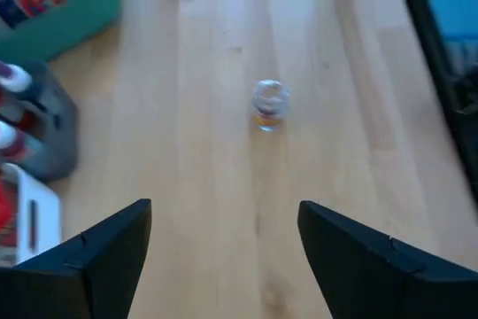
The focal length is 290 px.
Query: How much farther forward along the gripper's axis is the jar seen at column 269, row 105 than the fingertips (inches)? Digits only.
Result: 9.0
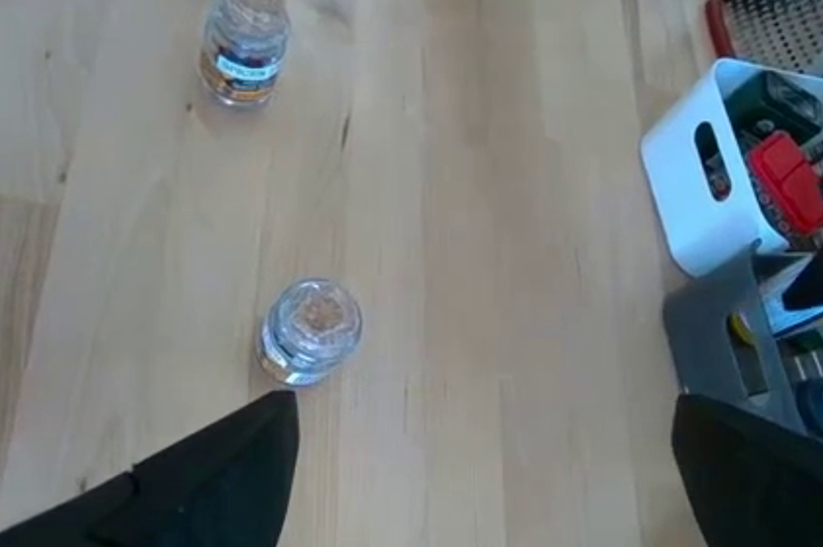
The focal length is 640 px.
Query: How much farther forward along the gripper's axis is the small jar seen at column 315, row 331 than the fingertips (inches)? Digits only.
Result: 6.2
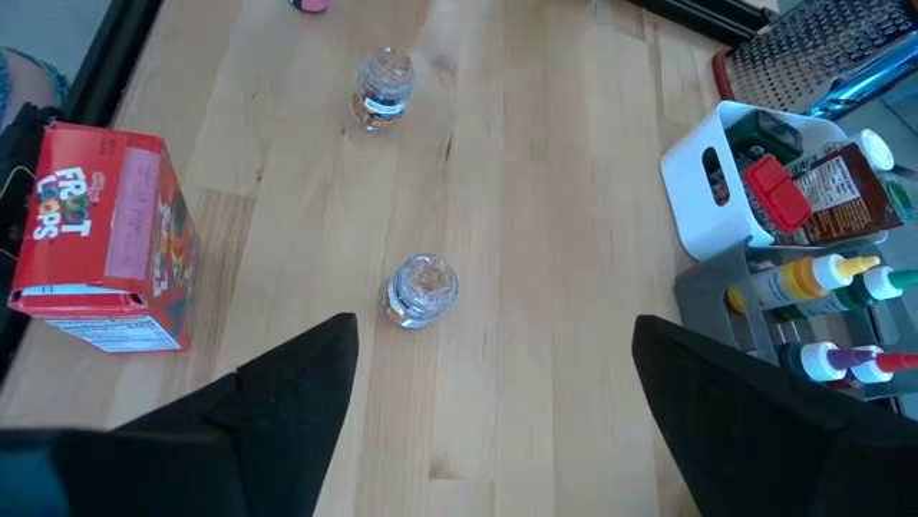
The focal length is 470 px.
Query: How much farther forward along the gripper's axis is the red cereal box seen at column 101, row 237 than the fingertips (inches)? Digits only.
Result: 2.6
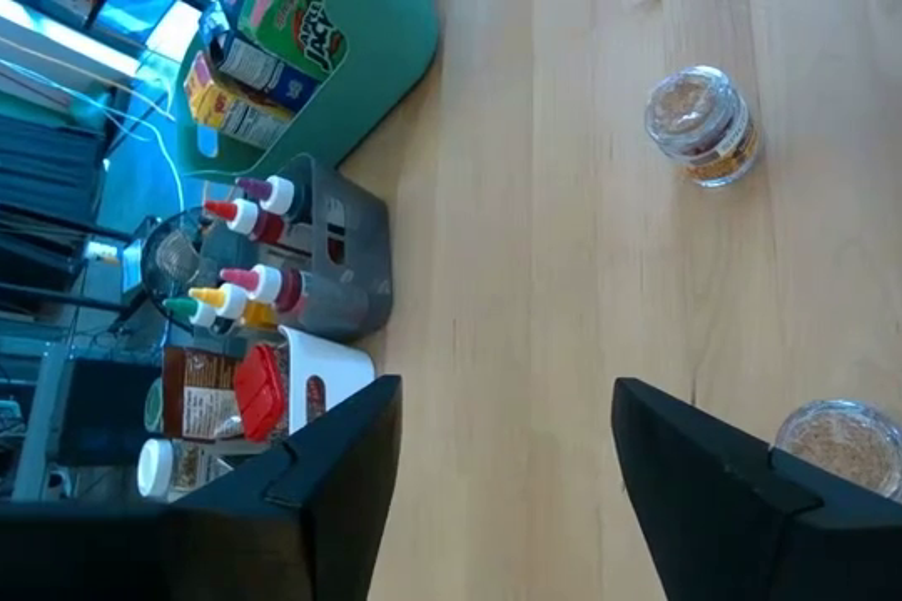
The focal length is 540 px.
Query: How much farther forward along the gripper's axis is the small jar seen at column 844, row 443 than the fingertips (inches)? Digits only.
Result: 2.1
